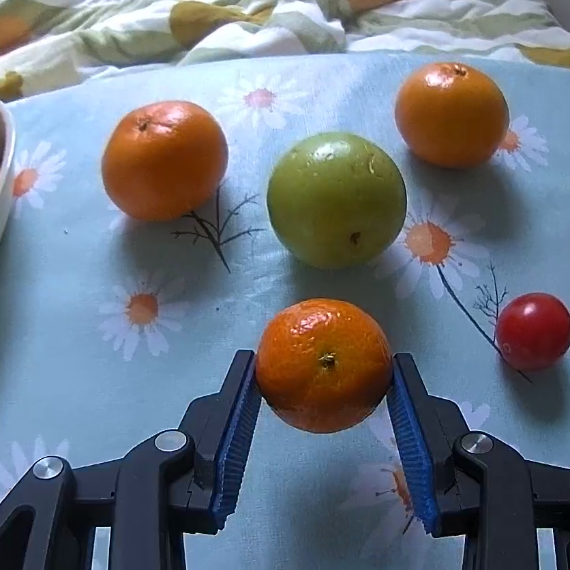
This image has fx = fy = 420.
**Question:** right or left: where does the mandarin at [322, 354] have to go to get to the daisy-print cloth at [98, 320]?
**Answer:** Left.

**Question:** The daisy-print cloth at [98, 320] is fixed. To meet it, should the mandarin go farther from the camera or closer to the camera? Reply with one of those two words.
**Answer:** Farther.

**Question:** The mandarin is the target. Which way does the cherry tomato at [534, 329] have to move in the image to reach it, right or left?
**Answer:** Left.

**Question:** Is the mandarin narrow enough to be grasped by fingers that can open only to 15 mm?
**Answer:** Nope.

